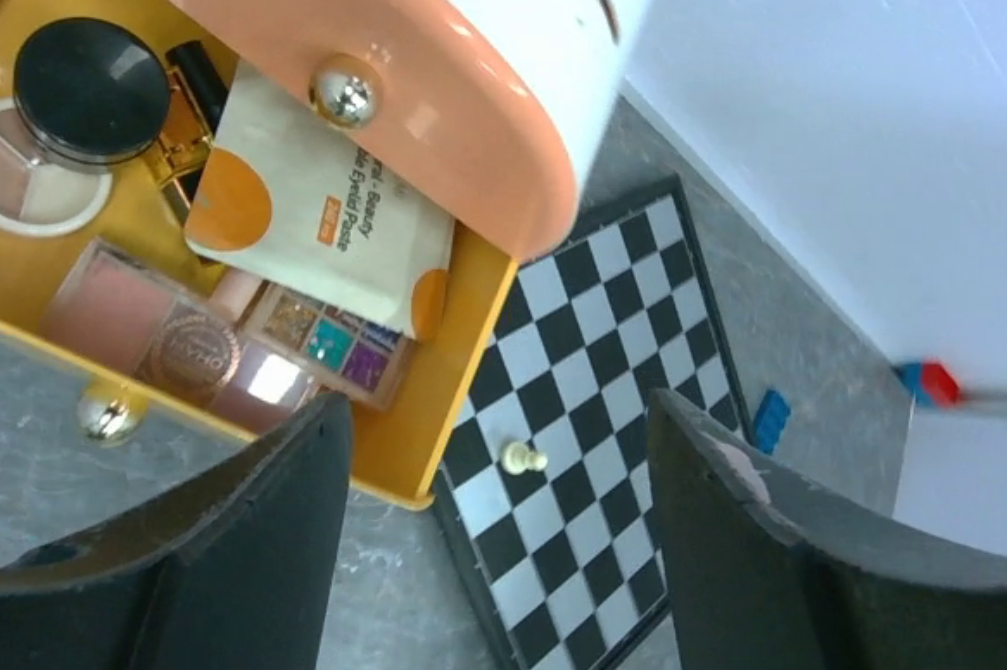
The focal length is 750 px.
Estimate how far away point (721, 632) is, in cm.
10.1
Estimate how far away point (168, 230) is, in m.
0.30
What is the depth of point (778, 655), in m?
0.08
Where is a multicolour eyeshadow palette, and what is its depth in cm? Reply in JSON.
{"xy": [323, 337], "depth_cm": 31.1}
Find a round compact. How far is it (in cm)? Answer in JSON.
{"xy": [88, 69], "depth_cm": 24.2}
